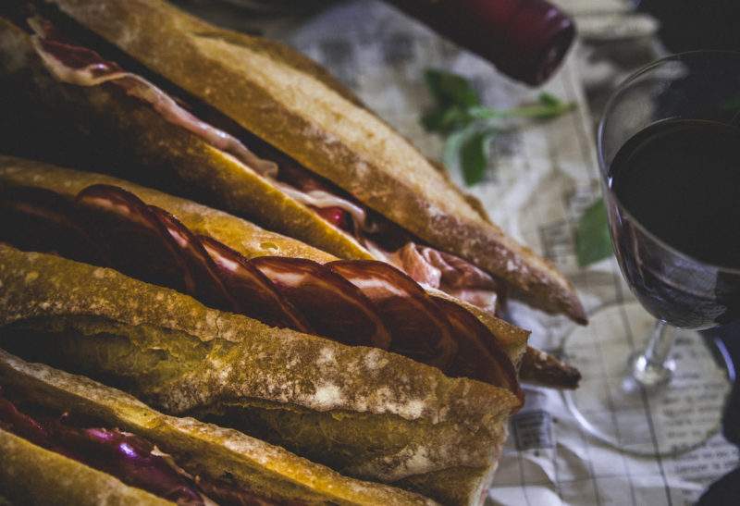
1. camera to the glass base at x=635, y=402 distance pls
413 millimetres
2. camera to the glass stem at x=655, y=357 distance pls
406 millimetres
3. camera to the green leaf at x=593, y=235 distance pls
428 millimetres
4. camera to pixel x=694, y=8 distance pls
495 millimetres
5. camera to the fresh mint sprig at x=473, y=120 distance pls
467 millimetres
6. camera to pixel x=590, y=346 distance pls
425 millimetres
